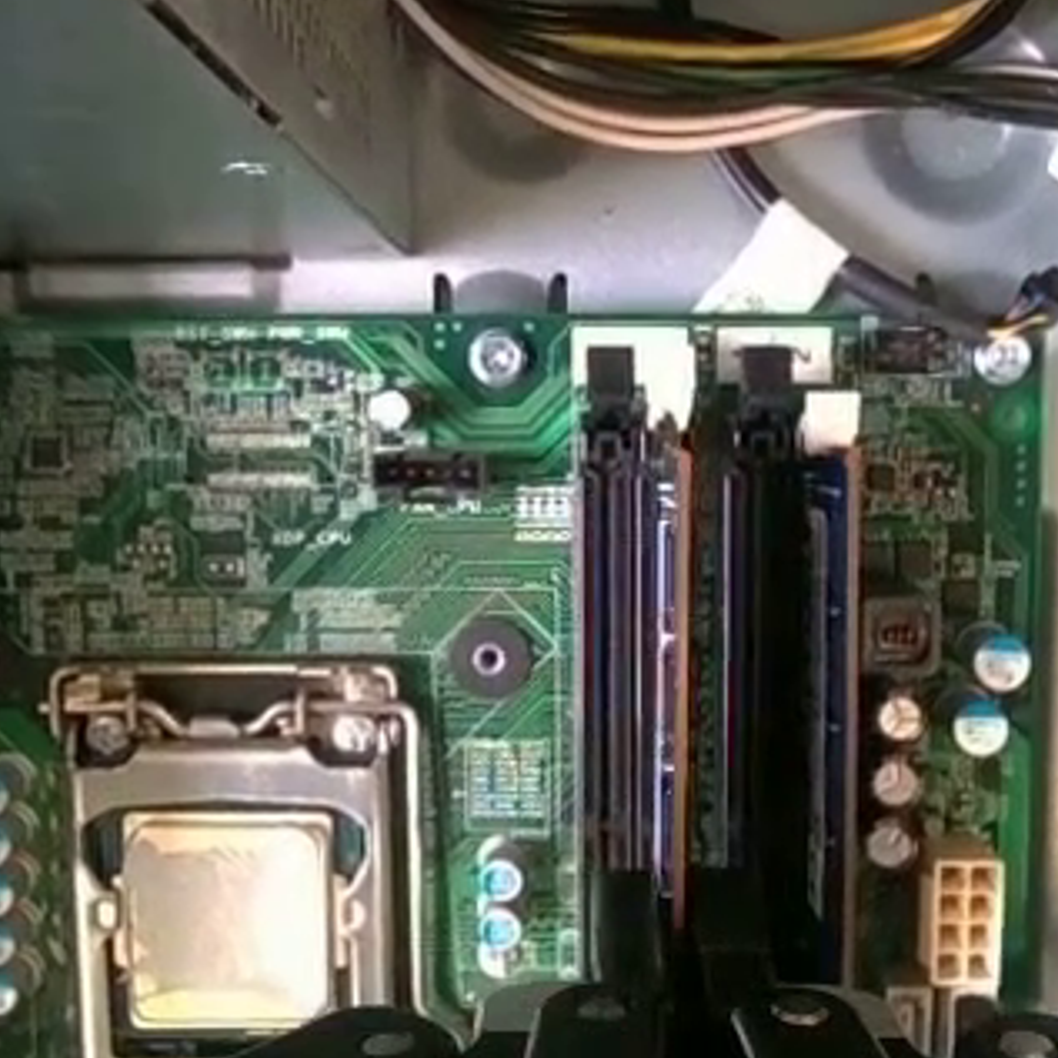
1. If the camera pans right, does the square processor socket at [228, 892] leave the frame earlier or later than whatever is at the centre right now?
earlier
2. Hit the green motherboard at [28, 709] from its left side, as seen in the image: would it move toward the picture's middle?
yes
